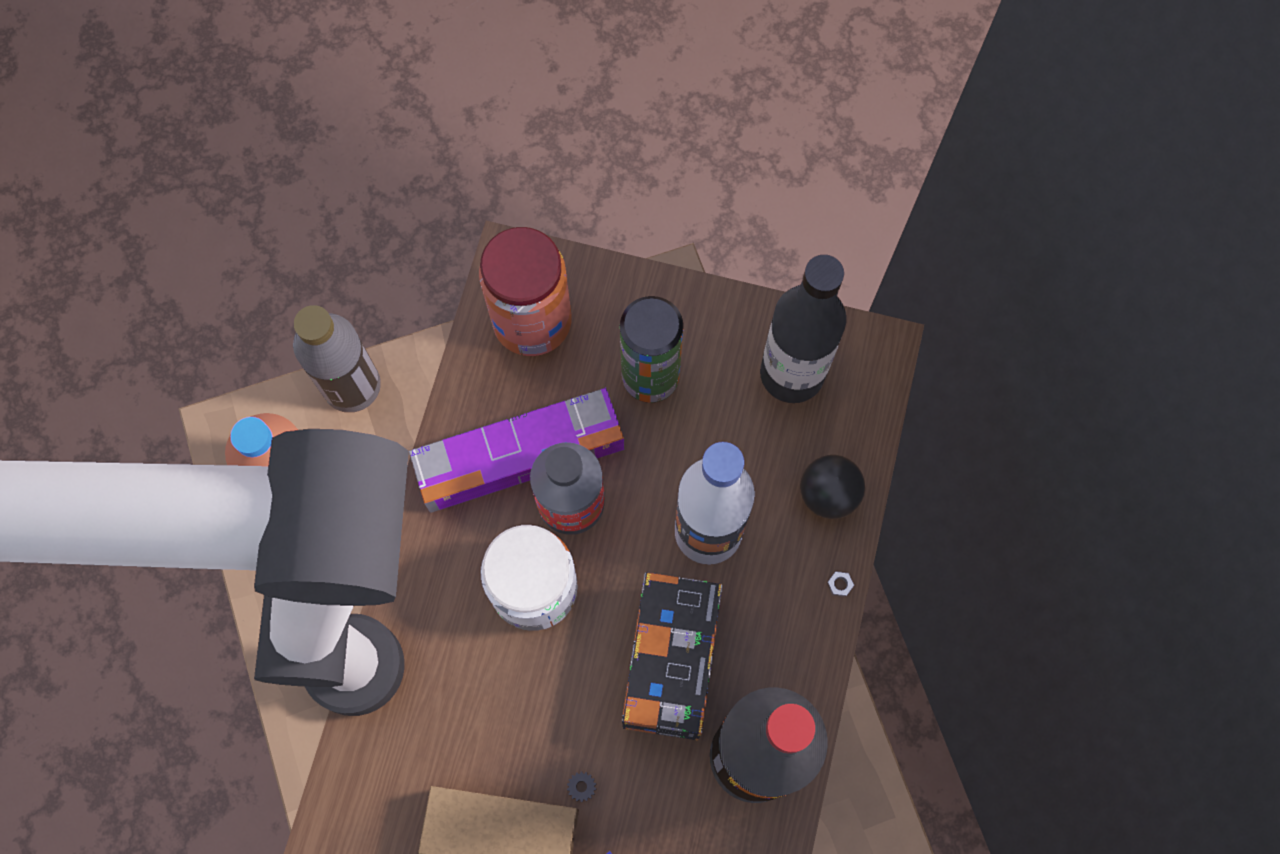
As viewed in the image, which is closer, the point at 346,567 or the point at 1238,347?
the point at 346,567

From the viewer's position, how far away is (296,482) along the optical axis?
609 millimetres

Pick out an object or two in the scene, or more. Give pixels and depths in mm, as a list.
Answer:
- jar [529, 577]: 1115 mm
- box [672, 656]: 1114 mm

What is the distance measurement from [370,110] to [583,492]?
1.447 metres

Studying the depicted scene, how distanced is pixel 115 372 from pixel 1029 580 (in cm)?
150.7

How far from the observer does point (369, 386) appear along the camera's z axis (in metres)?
1.228

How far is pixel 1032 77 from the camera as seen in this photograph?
1.081 m

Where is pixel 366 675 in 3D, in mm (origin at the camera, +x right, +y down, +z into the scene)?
(-225, 204, 1130)

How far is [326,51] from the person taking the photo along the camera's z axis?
7.916 ft

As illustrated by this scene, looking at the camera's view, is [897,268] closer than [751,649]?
No

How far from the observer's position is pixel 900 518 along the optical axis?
1.900 metres

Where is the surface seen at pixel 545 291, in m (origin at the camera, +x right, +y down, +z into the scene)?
(-0.079, -0.113, 1.148)

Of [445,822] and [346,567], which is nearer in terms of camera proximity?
[346,567]

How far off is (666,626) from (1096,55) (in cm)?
54.2

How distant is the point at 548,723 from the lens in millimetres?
1175

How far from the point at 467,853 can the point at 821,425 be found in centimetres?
48.2

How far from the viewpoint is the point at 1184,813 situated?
1.264 meters

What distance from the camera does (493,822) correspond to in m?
1.110
